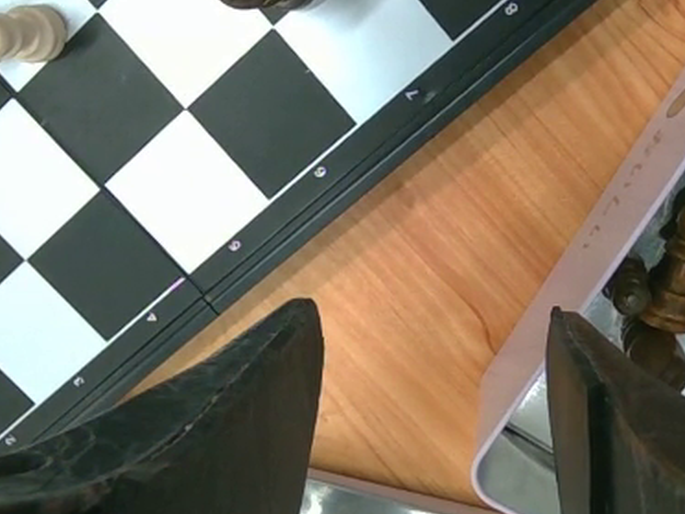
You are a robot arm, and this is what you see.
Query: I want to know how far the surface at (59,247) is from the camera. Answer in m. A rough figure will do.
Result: About 0.26 m.
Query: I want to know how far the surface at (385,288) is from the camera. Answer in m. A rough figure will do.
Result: About 0.26 m.
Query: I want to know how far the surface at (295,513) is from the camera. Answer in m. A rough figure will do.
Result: About 0.13 m.
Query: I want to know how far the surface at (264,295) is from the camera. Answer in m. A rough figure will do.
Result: About 0.27 m.
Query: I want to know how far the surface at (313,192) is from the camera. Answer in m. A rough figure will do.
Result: About 0.23 m.
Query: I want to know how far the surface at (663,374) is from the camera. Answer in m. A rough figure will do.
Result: About 0.22 m.
